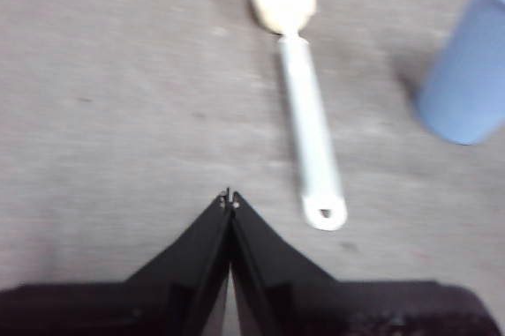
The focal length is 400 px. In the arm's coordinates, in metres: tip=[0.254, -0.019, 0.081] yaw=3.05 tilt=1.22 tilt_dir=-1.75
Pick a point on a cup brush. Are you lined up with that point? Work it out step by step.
Cup brush: pixel (305, 107)
Where the gripper would land, going straight down: (193, 302)
Offset right in the picture ≈ 0.065 m
Offset up in the picture ≈ 0.131 m
Picture right, in the arm's axes = (cos(yaw), sin(yaw)) = (cos(3.05), sin(3.05)) = (-0.996, 0.091)
Picture up, in the arm's axes = (-sin(yaw), cos(yaw)) = (-0.091, -0.996)
Move = offset right * picture right + offset up * picture up = 0.065 * (-0.996, 0.091) + 0.131 * (-0.091, -0.996) = (-0.077, -0.125) m
Goal = tip + move = (0.254, -0.019) + (-0.077, -0.125) = (0.177, -0.144) m
Distance to move = sqrt((-0.077)^2 + (-0.125)^2) = 0.147 m
Lined up (within 0.02 m)? 0.147 >= 0.02, so no
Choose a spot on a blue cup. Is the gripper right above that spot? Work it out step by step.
Blue cup: pixel (468, 63)
Where the gripper would land, going straight down: (193, 302)
Offset right in the picture ≈ 0.164 m
Offset up in the picture ≈ 0.147 m
Picture right, in the arm's axes = (cos(yaw), sin(yaw)) = (cos(3.05), sin(3.05)) = (-0.996, 0.091)
Picture up, in the arm's axes = (-sin(yaw), cos(yaw)) = (-0.091, -0.996)
Move = offset right * picture right + offset up * picture up = 0.164 * (-0.996, 0.091) + 0.147 * (-0.091, -0.996) = (-0.177, -0.131) m
Goal = tip + move = (0.254, -0.019) + (-0.177, -0.131) = (0.077, -0.150) m
Distance to move = sqrt((-0.177)^2 + (-0.131)^2) = 0.220 m
Lined up (within 0.02 m)? 0.220 >= 0.02, so no
